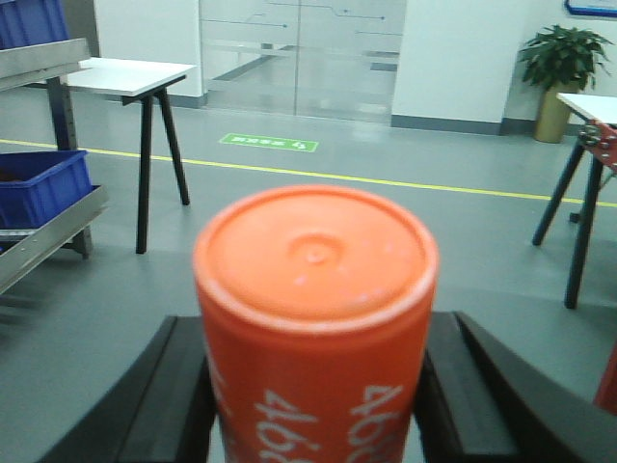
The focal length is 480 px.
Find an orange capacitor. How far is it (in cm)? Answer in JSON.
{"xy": [315, 275], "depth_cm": 7.8}
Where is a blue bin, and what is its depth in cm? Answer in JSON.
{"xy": [54, 178], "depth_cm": 169.0}
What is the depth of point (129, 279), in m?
1.960
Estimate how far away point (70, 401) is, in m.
1.381
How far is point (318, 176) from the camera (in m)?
3.117
